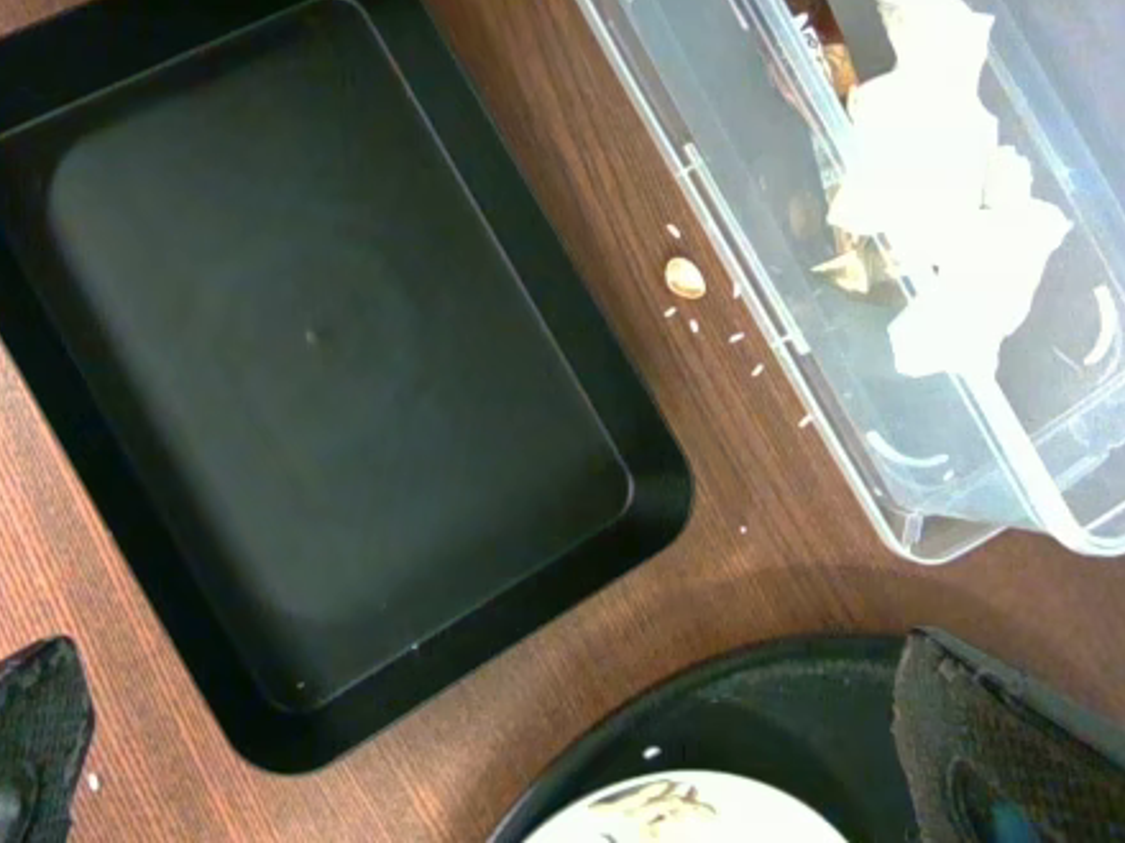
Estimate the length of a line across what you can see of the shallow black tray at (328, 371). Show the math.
Actual size: about 19.6 cm
Edges: (68, 449), (528, 189)
Apparent size = sqrt((528 - 68)^2 + (449 - 189)^2) = 528 px
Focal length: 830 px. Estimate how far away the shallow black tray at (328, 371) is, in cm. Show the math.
Distance from the camera = focal length * actual size / apparent size = 830 * 19.6 / 528 = 30.8 cm
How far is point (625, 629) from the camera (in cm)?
34.1
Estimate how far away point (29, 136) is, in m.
0.318
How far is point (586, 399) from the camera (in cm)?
34.7
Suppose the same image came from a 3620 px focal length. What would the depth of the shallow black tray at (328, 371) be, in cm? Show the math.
Distance from the camera = focal length * actual size / apparent size = 3620 * 19.6 / 528 = 134.4 cm
